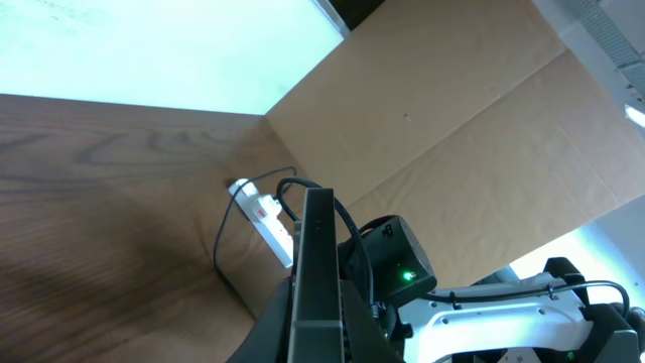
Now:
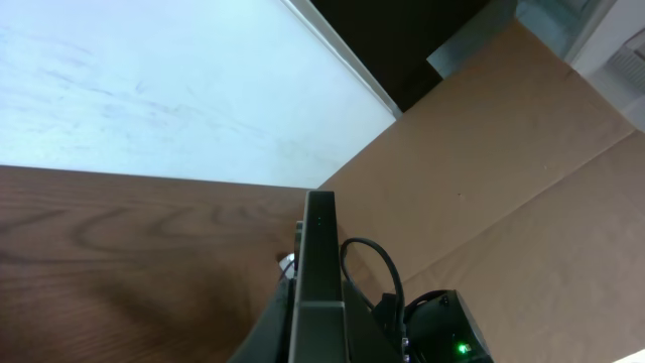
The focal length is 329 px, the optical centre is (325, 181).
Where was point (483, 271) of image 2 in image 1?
[425, 188]
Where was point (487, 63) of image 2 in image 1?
out of view
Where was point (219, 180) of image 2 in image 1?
[154, 105]
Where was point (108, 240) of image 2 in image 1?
[26, 169]
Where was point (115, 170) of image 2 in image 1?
[20, 91]
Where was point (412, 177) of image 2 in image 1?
[361, 100]
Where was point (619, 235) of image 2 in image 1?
[541, 149]
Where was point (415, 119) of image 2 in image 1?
[363, 37]
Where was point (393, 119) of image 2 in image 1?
[341, 38]
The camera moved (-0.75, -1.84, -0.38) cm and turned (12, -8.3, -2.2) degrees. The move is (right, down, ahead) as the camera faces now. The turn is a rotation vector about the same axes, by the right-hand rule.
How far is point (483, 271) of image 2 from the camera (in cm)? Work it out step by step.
Match in image 1: (425, 188)
Lens distortion: small
Corrected for the turn = (425, 188) rotated by (-12, 8.3, 2.2) degrees = (482, 266)
Disparity in y = 266 - 271 = -5 px, too small to triangulate
Estimated depth ~ 88.9 cm
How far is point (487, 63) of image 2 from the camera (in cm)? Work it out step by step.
Match in image 1: out of view, so can't triangulate
Estimated depth ~ 90.3 cm
